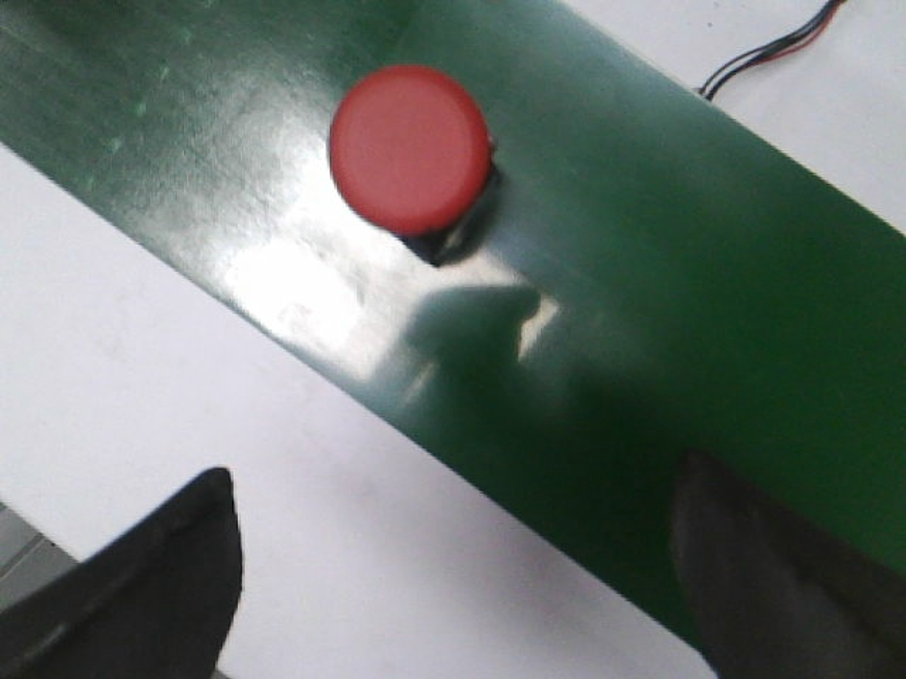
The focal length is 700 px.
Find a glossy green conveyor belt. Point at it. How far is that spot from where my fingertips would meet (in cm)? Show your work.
Where the fingertips would meet: pixel (466, 514), depth ~ 11.7 cm
Glossy green conveyor belt: pixel (671, 290), depth ~ 23.0 cm
Ahead = object depth - fingertip depth = 23.0 - 11.7 = 11.3 cm
Right of the fingertips ~ 7.0 cm
Down from the fingertips ~ -4.3 cm
Straight-line distance = sqrt(ahead**2 + right**2 + down**2) = sqrt(11.3**2 + 7.0**2 + (-4.3)**2) = 14.0 cm
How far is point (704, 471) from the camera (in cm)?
10.3
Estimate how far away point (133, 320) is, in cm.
31.3
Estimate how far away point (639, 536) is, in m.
0.23
